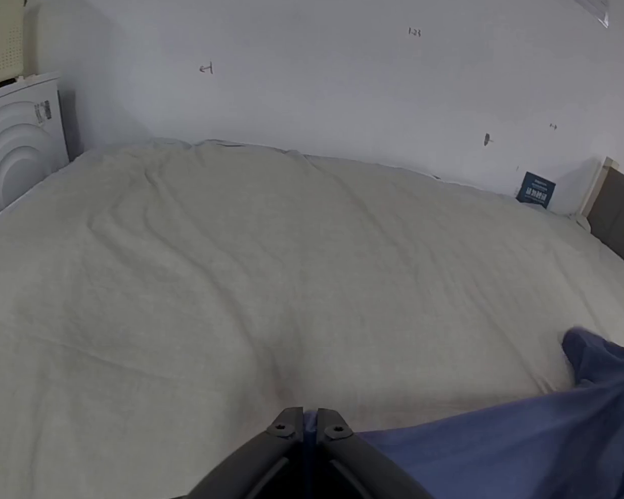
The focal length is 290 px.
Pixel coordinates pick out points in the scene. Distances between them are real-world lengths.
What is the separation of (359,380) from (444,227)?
423 mm

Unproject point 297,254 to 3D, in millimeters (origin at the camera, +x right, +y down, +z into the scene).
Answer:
(-21, 6, 416)

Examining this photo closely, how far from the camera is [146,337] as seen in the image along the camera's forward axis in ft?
0.873

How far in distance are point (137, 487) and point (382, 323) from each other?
0.304 m

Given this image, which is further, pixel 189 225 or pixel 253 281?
pixel 189 225

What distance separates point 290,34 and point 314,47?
0.088 metres

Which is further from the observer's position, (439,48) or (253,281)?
(439,48)

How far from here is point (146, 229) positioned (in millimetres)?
420

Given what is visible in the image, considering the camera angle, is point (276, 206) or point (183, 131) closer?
point (276, 206)

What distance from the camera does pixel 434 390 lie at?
0.257 m

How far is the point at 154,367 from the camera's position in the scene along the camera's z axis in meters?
0.241

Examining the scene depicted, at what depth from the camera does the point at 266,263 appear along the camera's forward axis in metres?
0.388

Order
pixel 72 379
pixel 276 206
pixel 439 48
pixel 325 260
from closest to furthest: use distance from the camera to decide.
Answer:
1. pixel 72 379
2. pixel 325 260
3. pixel 276 206
4. pixel 439 48

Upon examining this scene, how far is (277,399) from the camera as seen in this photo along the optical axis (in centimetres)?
23.5

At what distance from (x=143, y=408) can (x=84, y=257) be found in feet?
0.900

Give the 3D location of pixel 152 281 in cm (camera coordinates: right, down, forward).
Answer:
(-20.2, 3.7, 33.0)

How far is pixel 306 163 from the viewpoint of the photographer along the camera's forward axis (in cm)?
77.0

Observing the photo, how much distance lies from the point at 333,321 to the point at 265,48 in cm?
86.4

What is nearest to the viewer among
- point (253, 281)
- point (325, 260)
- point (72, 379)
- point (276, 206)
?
point (72, 379)

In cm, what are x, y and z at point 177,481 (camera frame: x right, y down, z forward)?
(-10.9, 17.9, 16.0)

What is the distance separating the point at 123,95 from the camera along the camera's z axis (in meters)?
0.846

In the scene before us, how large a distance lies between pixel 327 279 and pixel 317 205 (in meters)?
0.221

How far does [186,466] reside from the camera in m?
0.172
